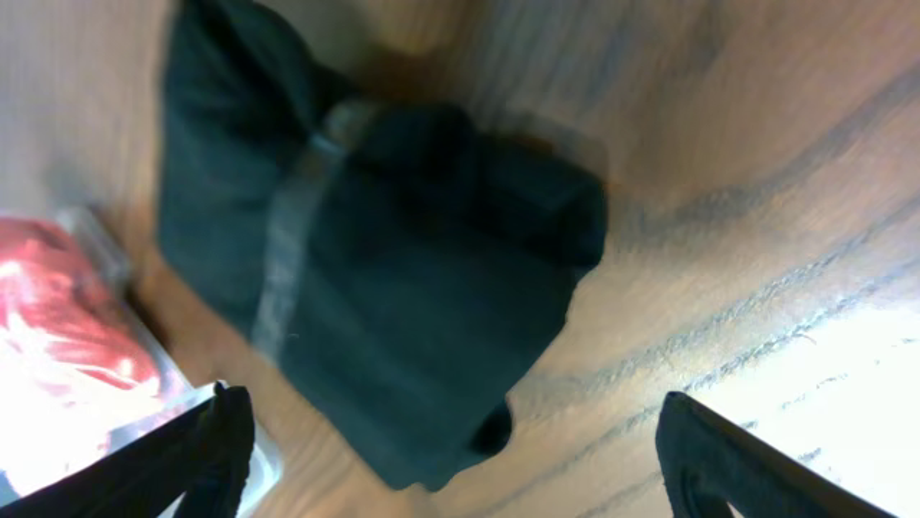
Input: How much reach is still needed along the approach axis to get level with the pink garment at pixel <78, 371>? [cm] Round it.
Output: around 15cm
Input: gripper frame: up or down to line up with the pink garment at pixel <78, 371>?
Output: down
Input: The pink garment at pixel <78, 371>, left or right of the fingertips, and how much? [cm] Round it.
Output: 22cm to the left
